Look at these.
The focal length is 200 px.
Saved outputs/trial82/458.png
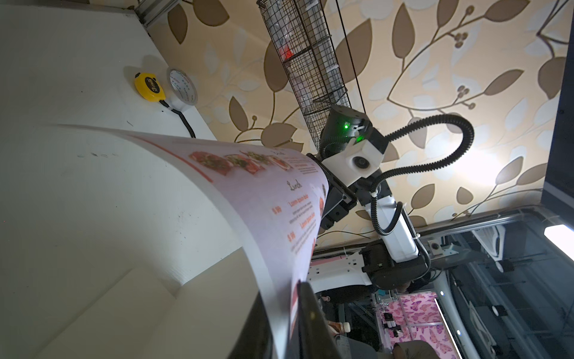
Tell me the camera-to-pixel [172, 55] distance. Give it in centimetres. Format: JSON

{"result_cm": 61.9}

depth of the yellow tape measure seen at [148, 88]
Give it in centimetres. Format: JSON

{"result_cm": 45.2}

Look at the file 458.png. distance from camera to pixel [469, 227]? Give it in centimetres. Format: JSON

{"result_cm": 76.4}

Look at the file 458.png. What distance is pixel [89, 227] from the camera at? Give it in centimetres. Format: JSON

{"result_cm": 30.8}

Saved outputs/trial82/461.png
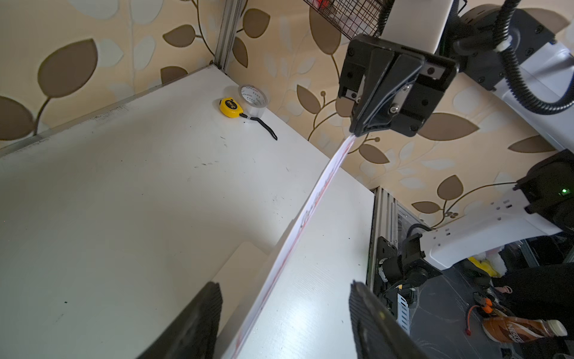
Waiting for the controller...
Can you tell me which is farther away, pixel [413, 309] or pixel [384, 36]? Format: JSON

{"result": "pixel [413, 309]"}

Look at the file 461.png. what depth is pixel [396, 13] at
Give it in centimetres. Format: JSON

{"result_cm": 18.8}

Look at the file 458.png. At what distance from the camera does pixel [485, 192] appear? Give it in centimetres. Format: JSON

{"result_cm": 71.2}

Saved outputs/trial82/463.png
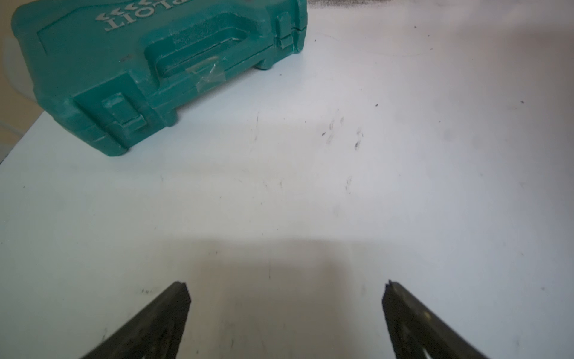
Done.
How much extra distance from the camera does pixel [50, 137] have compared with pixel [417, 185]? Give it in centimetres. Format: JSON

{"result_cm": 3.1}

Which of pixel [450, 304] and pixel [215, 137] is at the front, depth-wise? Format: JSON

{"result": "pixel [450, 304]"}

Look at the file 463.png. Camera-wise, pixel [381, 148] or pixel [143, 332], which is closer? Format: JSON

{"result": "pixel [143, 332]"}

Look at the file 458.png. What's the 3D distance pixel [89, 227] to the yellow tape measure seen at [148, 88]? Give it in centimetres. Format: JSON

{"result_cm": 30.0}

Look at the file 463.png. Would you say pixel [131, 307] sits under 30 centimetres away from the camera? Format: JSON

{"result": true}

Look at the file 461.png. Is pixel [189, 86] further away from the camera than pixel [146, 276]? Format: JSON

{"result": true}

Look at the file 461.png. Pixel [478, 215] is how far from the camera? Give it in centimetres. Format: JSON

{"result_cm": 37.5}

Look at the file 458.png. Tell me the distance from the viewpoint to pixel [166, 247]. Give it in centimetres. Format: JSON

{"result_cm": 40.8}

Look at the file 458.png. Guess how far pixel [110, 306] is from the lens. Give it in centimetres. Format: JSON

{"result_cm": 30.1}

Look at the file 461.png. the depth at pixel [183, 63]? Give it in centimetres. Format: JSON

{"result_cm": 58.3}

